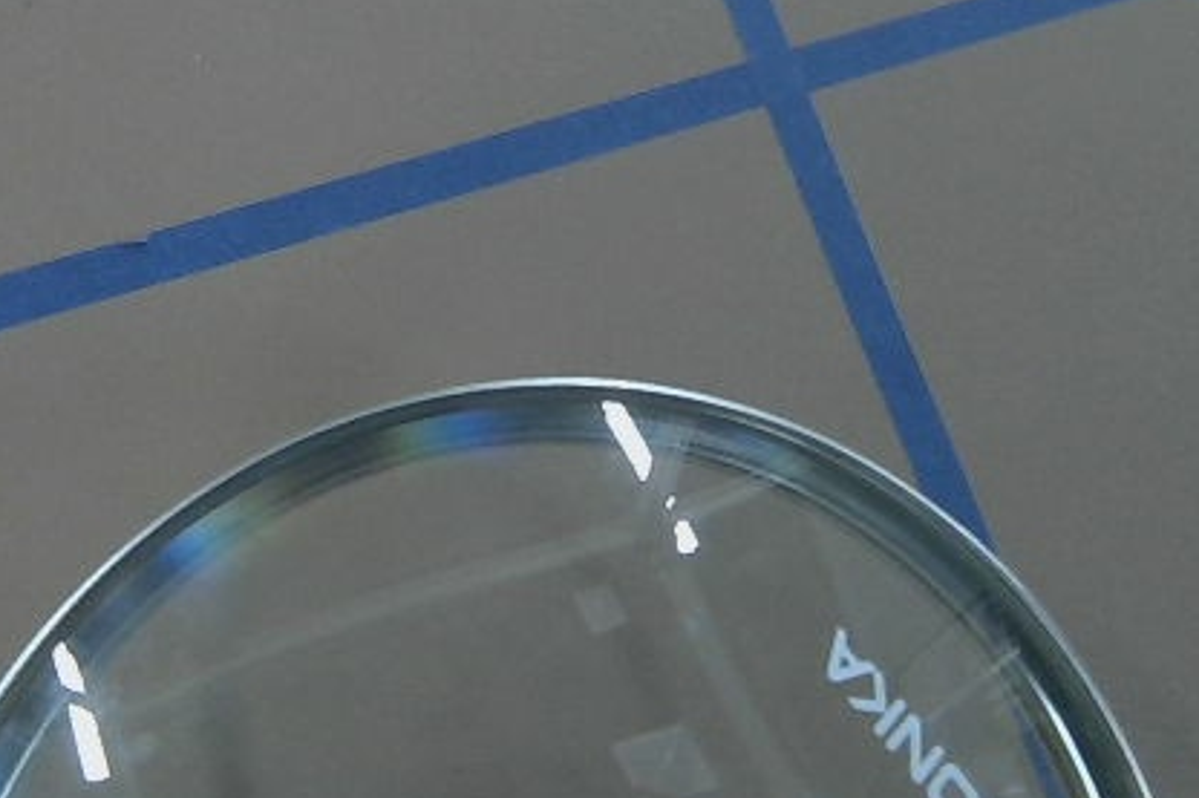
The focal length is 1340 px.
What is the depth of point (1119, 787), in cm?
20.1
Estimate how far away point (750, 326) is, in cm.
27.0
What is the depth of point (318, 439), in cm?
21.1
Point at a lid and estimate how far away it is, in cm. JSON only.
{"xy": [439, 715], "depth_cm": 21.6}
